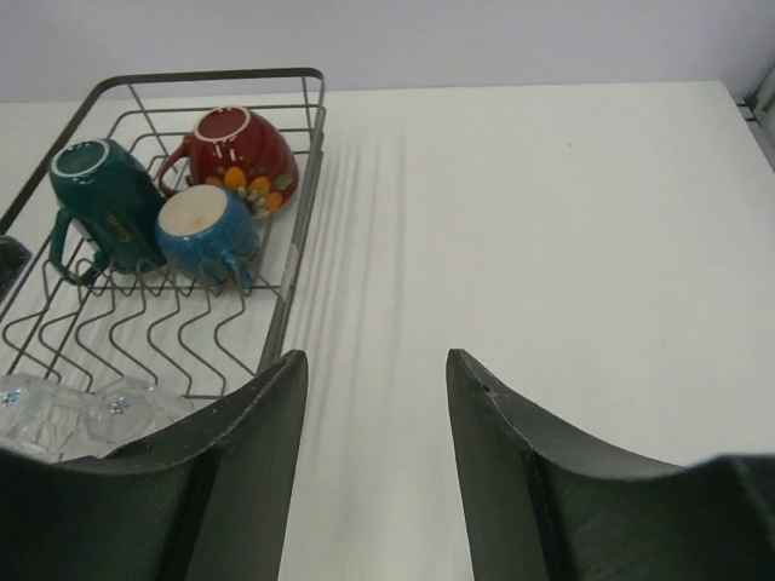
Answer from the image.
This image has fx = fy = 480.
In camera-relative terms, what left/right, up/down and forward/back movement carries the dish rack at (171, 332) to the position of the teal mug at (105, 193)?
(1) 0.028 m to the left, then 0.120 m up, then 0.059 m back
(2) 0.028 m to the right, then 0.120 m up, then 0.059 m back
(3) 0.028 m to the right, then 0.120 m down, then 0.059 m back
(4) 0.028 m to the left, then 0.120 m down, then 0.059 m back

(1)

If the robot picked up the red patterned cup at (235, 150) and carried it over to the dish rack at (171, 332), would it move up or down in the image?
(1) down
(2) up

(1)

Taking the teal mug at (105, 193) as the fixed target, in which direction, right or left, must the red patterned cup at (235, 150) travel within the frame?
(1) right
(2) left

(2)

